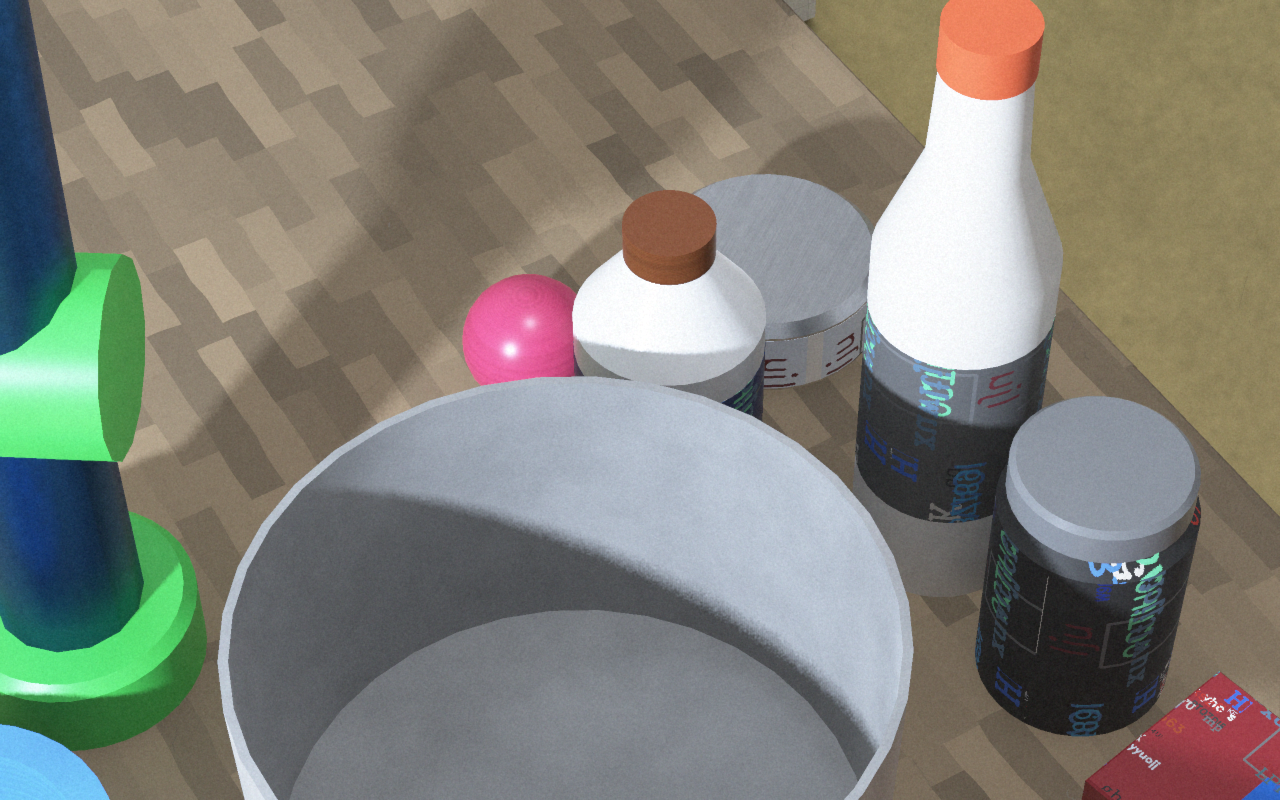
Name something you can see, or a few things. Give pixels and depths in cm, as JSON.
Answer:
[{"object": "bottle", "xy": [958, 305], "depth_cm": 86.8}]

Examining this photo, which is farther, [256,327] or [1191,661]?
[256,327]

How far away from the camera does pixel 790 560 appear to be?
0.901 meters

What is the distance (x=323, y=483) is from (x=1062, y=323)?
0.324 m

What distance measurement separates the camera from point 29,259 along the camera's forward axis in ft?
2.617

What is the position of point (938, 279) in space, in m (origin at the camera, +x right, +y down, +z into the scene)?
(0.091, -0.037, 0.866)

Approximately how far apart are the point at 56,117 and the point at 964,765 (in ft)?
1.517

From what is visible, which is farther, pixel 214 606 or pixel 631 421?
pixel 214 606

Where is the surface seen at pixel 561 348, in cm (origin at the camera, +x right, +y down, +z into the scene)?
(-2.8, -1.8, 100.2)

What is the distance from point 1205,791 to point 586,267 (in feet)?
1.141

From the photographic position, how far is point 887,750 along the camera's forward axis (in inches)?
31.16

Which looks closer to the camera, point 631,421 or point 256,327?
point 631,421

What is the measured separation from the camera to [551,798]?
0.914 metres

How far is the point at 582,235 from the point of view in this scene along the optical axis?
109.1cm

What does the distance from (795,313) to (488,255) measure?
135mm

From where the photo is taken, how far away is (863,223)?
104.5 centimetres

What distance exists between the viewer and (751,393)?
0.935 metres

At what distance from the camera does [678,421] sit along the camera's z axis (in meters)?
0.888
